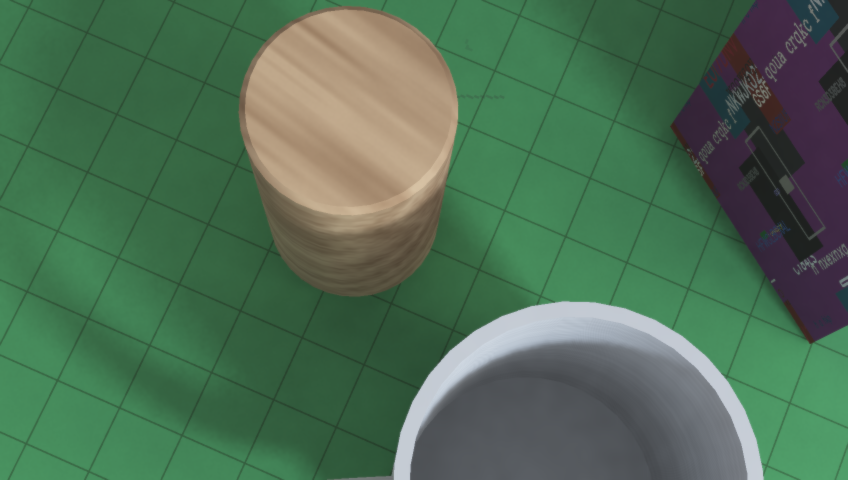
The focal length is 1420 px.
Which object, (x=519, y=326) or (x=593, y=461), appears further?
(x=593, y=461)

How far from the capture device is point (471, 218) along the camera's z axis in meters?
0.37

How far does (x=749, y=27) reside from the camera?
0.998 ft

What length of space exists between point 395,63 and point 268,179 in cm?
3.5

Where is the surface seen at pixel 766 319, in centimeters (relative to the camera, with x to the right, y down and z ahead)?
(8.9, 2.1, 37.0)

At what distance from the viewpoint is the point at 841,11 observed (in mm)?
265

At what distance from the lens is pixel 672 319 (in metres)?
0.37

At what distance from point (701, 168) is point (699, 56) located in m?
0.03

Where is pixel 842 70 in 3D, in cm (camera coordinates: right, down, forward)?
(8.1, -3.3, 27.6)

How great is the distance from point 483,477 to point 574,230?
0.227ft

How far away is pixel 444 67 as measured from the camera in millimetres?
287

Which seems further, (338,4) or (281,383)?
(338,4)

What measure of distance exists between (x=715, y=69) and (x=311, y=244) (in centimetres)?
10.3

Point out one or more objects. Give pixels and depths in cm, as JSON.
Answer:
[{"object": "cylinder", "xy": [350, 145], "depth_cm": 28.3}]

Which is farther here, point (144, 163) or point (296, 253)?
point (144, 163)

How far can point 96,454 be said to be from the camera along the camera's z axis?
14.01 inches

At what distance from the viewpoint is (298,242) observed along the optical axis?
320 mm

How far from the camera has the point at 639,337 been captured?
27.8 centimetres
